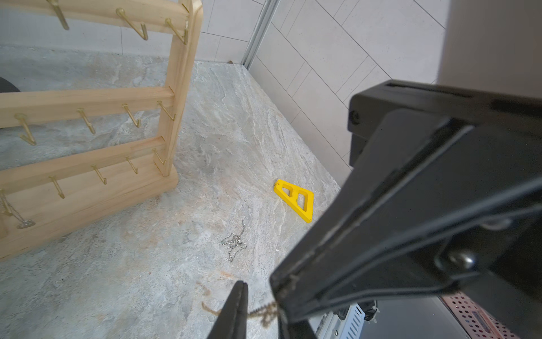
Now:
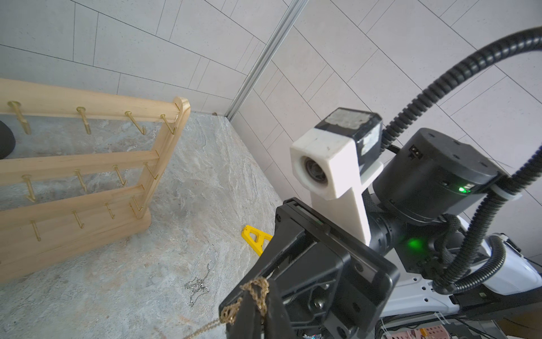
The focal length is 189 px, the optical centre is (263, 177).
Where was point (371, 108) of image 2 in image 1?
[435, 14]
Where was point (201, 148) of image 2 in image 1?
[220, 100]
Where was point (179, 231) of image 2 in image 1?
[209, 188]
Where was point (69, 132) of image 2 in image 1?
[79, 89]
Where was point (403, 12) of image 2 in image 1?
out of view
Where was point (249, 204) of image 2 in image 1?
[278, 158]
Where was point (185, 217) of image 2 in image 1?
[213, 174]
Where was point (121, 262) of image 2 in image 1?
[154, 221]
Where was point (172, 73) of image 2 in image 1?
hidden
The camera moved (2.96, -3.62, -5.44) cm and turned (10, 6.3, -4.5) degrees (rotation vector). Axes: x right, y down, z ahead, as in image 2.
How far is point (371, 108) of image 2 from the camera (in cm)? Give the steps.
Same point in image 1: (435, 14)
Lens distortion: small, but non-square pixels can throw off triangulation
Depth by eye ≈ 61.2 cm
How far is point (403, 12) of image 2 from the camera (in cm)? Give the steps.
Same point in image 1: out of view, so can't triangulate
Depth by eye ≈ 53.8 cm
